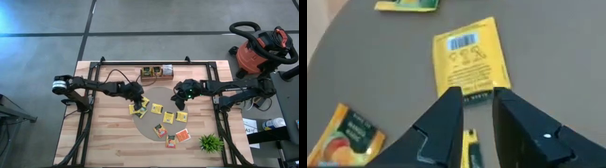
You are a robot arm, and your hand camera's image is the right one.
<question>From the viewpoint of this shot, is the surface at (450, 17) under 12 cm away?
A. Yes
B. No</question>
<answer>B. No</answer>
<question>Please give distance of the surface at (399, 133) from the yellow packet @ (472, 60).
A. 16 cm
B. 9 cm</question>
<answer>B. 9 cm</answer>
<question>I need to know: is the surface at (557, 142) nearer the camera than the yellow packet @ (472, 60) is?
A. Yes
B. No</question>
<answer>A. Yes</answer>
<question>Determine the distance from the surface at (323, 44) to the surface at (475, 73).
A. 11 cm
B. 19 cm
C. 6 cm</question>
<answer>B. 19 cm</answer>
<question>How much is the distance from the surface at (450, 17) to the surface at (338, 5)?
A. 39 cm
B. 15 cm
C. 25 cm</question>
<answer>B. 15 cm</answer>
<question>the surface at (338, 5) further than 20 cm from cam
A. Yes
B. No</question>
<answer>A. Yes</answer>
